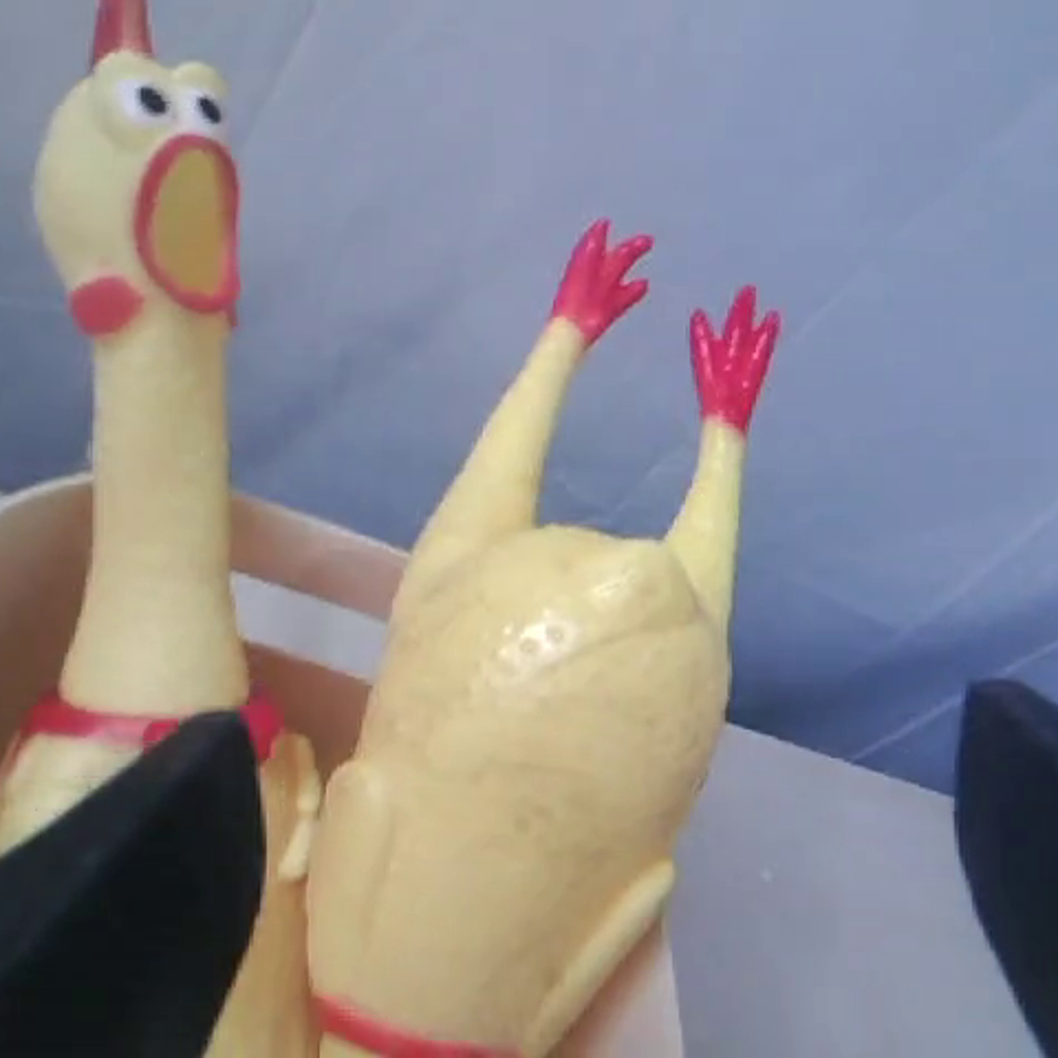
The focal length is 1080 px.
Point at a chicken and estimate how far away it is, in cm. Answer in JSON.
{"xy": [505, 810], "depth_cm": 22.9}
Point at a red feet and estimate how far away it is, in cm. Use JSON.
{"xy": [585, 281], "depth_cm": 32.6}
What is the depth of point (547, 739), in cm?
22.9
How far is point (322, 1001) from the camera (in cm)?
23.7
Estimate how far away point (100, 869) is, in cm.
8.6
